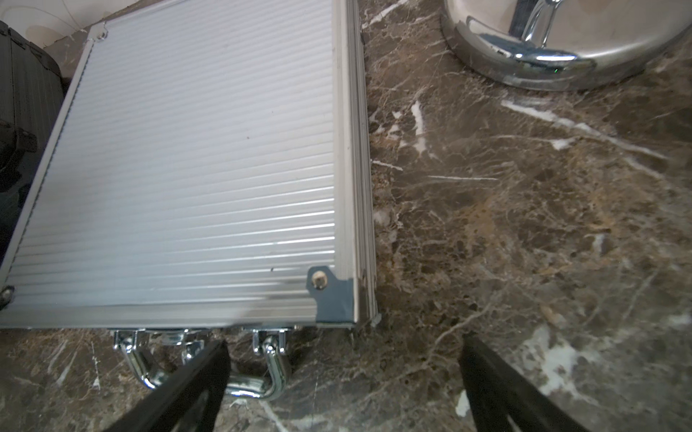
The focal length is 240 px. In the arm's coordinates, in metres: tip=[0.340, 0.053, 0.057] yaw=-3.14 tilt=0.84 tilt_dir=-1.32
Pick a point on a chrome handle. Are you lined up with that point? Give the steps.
Chrome handle: at (246, 386)
Spot straight below the gripper: (366, 338)
Gap right in the image ≈ -0.074 m
Gap up in the image ≈ -0.028 m
Image right, in the arm's axes = (cos(yaw), sin(yaw)) = (cos(-3.14), sin(-3.14)) = (-1.000, -0.002)
Image up, in the arm's axes = (-sin(yaw), cos(yaw)) = (0.002, -1.000)
Move = gap right * image right + gap up * image up = -0.074 * (-1.000, -0.002) + (-0.028) * (0.002, -1.000) = (0.074, 0.028) m
New position = tip + move = (0.340, 0.053) + (0.074, 0.028) = (0.414, 0.081) m
Length of the move = sqrt(0.074^2 + 0.028^2) = 0.079 m
Lined up (within 0.02 m)? 0.079 >= 0.02, so no
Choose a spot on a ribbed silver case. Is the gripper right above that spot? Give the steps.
Ribbed silver case: at (200, 192)
Spot straight below the gripper: (366, 338)
Gap right in the image ≈ -0.069 m
Gap up in the image ≈ 0.063 m
Image right, in the arm's axes = (cos(yaw), sin(yaw)) = (cos(-3.14), sin(-3.14)) = (-1.000, -0.002)
Image up, in the arm's axes = (-sin(yaw), cos(yaw)) = (0.002, -1.000)
Move = gap right * image right + gap up * image up = -0.069 * (-1.000, -0.002) + 0.063 * (0.002, -1.000) = (0.069, -0.063) m
New position = tip + move = (0.340, 0.053) + (0.069, -0.063) = (0.409, -0.010) m
Length of the move = sqrt(0.069^2 + (-0.063)^2) = 0.093 m
Lined up (within 0.02 m)? 0.093 >= 0.02, so no
